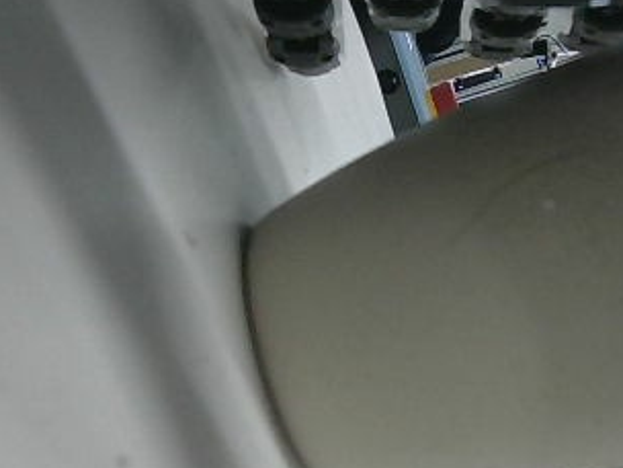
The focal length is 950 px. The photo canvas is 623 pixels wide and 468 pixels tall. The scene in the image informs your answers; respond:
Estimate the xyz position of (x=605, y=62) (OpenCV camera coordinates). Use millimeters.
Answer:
(43, -25, 134)

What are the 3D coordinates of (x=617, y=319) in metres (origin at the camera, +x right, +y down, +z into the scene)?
(0.043, 0.012, 0.131)

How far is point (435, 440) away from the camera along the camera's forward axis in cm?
14.9

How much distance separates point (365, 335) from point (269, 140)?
3.21 inches

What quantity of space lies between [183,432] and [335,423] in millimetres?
39

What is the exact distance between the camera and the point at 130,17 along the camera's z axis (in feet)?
0.490

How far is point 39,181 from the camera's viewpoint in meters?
0.105

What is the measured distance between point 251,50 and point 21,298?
0.472 feet

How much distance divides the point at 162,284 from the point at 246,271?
0.121ft

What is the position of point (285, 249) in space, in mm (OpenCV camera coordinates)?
(-4, 3, 160)

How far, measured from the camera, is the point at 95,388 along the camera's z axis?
102 mm

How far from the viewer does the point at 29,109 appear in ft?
0.353

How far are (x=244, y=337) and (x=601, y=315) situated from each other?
5.8cm

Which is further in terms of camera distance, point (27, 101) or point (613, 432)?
point (613, 432)

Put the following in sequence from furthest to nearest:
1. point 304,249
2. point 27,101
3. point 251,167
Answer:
point 251,167, point 304,249, point 27,101

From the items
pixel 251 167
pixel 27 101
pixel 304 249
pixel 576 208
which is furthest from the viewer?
pixel 251 167

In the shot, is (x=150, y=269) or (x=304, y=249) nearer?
(x=150, y=269)

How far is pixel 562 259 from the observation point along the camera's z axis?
0.435 ft

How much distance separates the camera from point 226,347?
0.482ft

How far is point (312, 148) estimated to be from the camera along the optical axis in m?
0.272

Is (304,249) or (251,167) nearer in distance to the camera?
(304,249)

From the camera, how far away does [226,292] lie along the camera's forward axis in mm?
155
